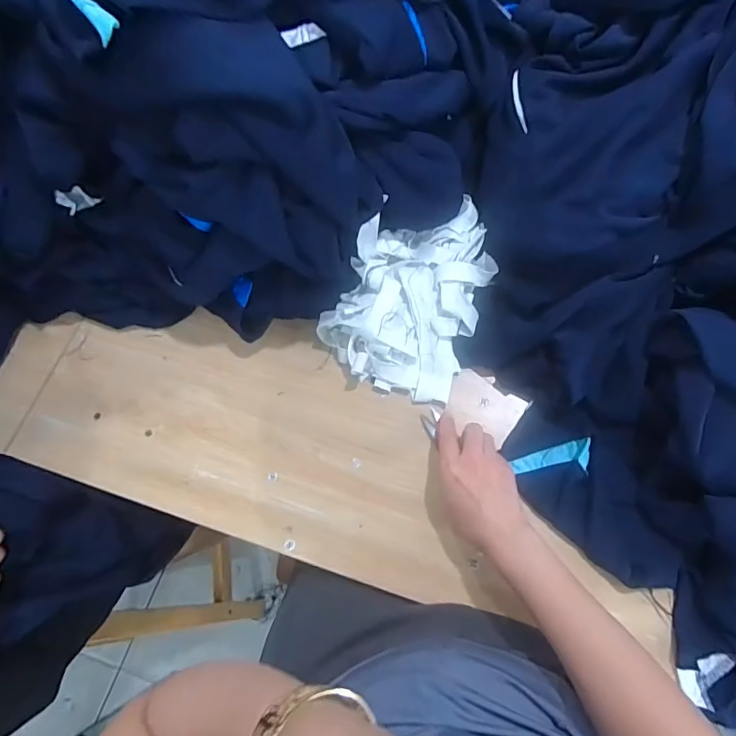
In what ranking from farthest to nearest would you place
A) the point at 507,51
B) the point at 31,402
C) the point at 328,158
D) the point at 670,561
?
the point at 31,402
the point at 507,51
the point at 670,561
the point at 328,158

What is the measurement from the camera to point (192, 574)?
127.6cm

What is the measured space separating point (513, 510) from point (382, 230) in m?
0.32

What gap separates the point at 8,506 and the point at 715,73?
82.3cm

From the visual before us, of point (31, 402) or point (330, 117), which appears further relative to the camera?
point (31, 402)

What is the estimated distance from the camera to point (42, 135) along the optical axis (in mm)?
468

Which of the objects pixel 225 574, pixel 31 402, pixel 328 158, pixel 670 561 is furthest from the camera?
pixel 225 574

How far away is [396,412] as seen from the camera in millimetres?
535

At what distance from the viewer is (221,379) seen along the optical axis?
1.888ft

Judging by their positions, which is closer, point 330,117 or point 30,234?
point 330,117

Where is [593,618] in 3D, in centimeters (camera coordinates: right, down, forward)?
(17.7, 19.5, 34.3)

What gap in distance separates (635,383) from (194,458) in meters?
0.48

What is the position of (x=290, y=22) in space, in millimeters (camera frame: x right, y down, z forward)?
(-63, -300, 415)

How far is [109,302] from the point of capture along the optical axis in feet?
1.95

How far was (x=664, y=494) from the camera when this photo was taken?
0.43m

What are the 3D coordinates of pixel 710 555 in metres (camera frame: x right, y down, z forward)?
(0.327, 0.178, 0.406)

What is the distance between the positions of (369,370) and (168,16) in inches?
13.89

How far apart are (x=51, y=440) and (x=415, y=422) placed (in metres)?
0.42

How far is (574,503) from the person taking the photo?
46.4 centimetres

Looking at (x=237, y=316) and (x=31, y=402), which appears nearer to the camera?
(x=237, y=316)

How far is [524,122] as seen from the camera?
0.52m

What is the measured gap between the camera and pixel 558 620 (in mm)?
350

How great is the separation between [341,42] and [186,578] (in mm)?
1269
